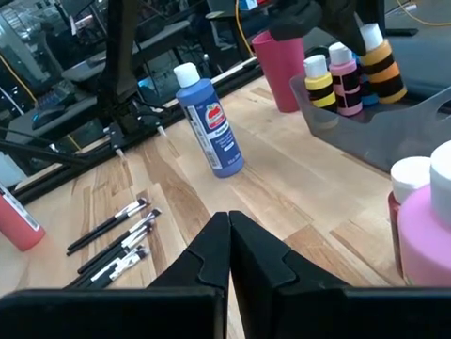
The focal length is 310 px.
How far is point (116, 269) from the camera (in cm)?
37.2
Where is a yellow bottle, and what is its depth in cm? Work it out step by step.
Pixel: (320, 84)
Opposite edges: (306, 85), (331, 79)
Apparent size = sqrt((331 - 306)**2 + (85 - 79)**2) = 26 px
Actual size ~ 3.3 cm
Distance = focal length * actual size / apparent size = 310 * 3.3 / 26 = 39.3 cm
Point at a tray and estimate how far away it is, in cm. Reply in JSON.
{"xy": [423, 130], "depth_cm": 28.2}
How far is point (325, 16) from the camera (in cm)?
32.2
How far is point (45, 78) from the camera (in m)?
3.464
